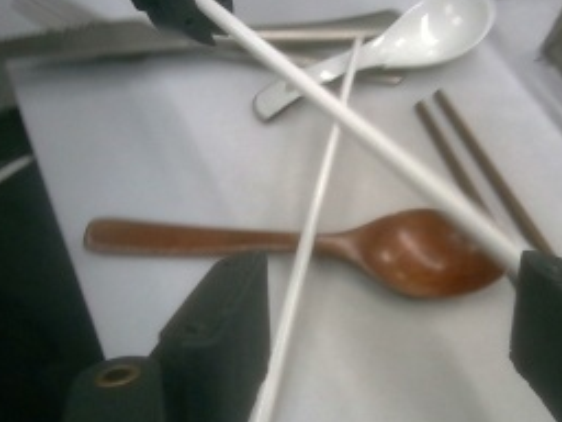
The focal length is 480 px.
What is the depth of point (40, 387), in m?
0.23
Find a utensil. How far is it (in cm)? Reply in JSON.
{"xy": [444, 25], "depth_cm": 25.4}
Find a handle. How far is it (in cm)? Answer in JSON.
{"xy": [115, 236], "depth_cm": 20.4}
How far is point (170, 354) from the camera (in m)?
0.07
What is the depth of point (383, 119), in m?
0.24
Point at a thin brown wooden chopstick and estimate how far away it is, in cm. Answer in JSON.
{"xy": [527, 227], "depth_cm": 22.5}
